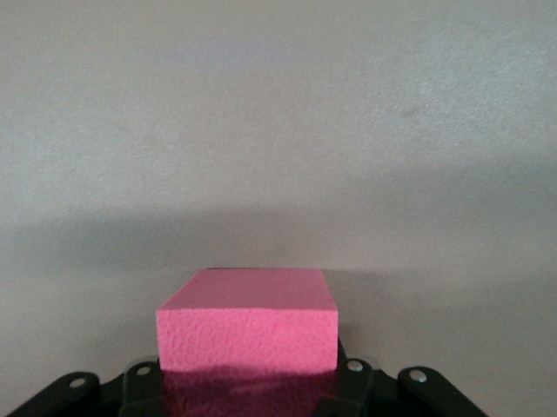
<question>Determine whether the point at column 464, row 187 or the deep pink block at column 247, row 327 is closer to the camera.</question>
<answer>That's the deep pink block at column 247, row 327.</answer>
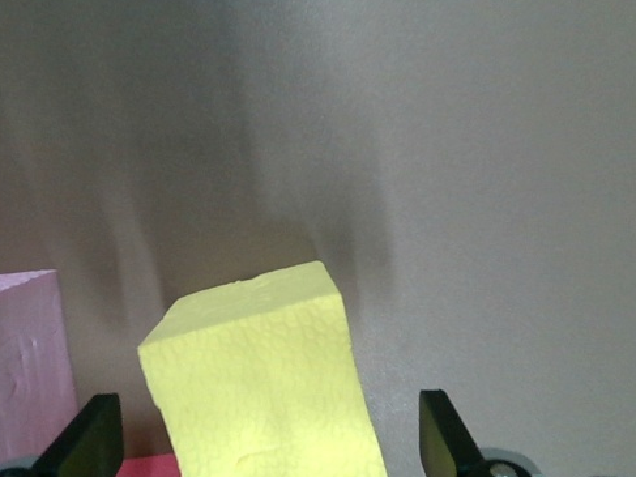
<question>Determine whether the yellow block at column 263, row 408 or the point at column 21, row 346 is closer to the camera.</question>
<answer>That's the yellow block at column 263, row 408.</answer>
